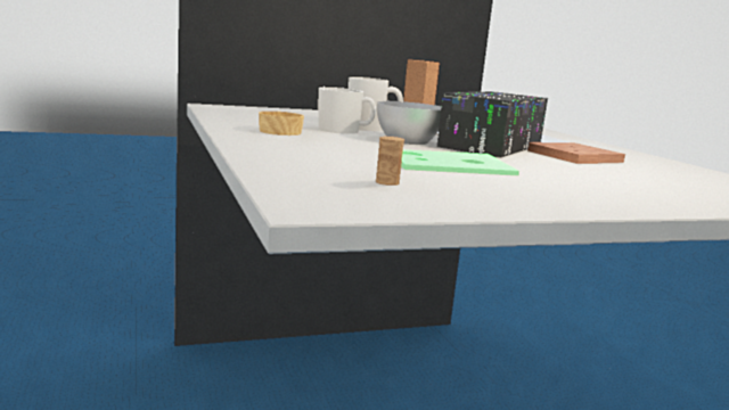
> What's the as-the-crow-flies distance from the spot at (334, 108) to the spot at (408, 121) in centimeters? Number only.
16.6
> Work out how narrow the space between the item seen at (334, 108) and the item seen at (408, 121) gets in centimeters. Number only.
2.0
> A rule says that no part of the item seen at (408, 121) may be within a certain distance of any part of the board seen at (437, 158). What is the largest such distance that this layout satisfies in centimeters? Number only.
9.8
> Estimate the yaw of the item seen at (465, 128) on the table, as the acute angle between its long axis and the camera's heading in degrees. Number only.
30
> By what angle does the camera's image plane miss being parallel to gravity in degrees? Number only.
14
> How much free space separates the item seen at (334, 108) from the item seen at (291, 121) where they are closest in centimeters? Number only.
5.7
